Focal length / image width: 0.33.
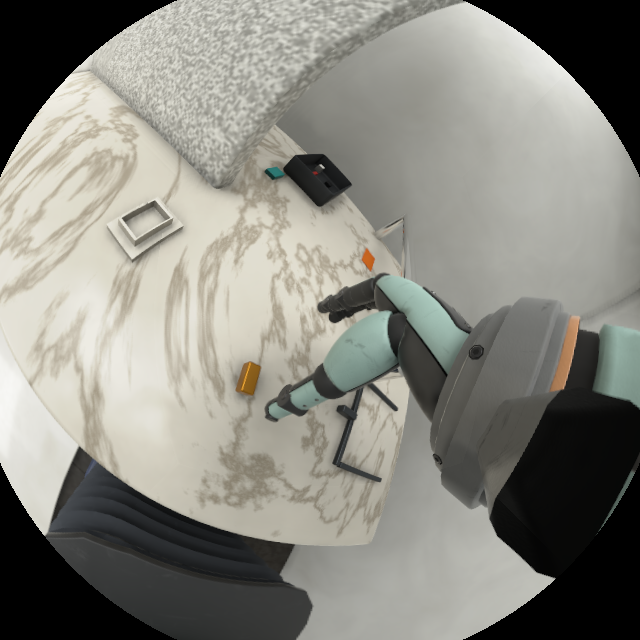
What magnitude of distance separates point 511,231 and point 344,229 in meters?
0.696

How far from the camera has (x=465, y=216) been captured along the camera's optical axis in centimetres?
58.1

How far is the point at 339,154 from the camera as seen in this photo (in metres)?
0.600

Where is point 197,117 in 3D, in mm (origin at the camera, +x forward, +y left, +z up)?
(150, 161, 265)

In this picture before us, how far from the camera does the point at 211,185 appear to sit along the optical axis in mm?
224

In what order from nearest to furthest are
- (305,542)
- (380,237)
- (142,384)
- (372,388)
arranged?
(142,384) < (305,542) < (372,388) < (380,237)

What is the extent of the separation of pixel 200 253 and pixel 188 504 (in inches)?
9.61

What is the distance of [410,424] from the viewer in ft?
3.454

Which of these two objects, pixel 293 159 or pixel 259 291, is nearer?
pixel 259 291

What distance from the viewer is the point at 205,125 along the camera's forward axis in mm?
159

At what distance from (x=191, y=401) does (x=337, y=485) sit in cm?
20.5

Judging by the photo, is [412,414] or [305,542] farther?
[412,414]

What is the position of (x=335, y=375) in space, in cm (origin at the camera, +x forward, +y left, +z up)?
(8.6, -0.6, -2.3)

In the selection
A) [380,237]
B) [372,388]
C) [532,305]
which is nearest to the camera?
[532,305]

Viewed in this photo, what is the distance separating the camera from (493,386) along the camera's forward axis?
0.096 ft

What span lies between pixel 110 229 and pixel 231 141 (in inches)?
6.63

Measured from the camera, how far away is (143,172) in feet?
0.497

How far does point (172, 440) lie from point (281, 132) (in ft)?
2.320

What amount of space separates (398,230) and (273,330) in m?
0.713

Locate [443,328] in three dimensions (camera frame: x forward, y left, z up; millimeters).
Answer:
(59, -39, -3)

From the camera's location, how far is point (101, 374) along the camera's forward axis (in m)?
0.097

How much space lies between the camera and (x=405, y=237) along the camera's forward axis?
369 millimetres

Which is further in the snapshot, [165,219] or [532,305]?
[165,219]
